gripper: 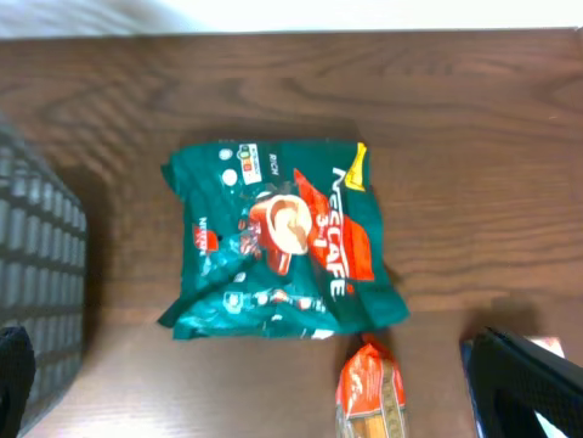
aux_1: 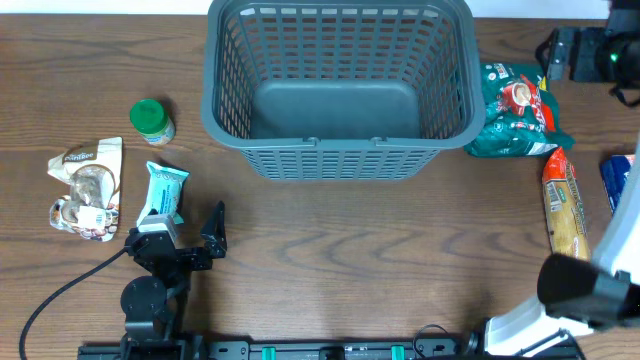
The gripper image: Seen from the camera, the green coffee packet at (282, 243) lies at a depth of 35.4 centimetres.
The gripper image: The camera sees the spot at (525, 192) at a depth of 48.6 centimetres.
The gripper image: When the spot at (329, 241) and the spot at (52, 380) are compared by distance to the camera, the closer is the spot at (52, 380).
